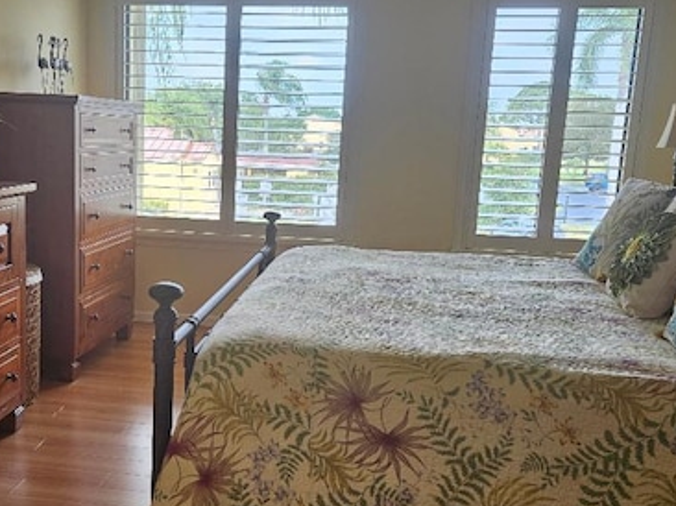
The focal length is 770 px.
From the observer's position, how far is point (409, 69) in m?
4.92

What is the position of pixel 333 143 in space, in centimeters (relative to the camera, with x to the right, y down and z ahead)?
(-4, -70, 497)

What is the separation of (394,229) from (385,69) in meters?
1.02

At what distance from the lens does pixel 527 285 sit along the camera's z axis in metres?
3.08

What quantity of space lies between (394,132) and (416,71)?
39cm

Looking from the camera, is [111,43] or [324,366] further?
[111,43]

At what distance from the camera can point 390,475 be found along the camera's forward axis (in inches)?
76.6

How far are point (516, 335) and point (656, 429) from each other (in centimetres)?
48

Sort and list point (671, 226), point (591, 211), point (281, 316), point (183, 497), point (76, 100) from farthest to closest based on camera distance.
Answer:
point (591, 211) → point (76, 100) → point (671, 226) → point (281, 316) → point (183, 497)

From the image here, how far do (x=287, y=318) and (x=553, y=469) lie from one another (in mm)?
820

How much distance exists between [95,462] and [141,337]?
6.26ft

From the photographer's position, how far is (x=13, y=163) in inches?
148

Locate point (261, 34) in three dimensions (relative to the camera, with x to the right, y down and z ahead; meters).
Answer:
(-0.50, -1.39, 4.92)

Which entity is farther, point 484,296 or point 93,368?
point 93,368

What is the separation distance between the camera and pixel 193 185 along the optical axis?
5046mm

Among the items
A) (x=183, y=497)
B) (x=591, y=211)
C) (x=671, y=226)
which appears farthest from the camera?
(x=591, y=211)

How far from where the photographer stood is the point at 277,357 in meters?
2.00

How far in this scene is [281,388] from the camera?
1.97 m

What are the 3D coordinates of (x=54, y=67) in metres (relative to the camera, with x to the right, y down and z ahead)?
(-1.65, -1.08, 4.34)

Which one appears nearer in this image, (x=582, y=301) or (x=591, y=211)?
(x=582, y=301)

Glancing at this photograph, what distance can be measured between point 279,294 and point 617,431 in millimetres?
1133

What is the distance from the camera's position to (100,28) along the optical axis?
4975mm

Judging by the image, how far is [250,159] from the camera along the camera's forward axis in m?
5.01
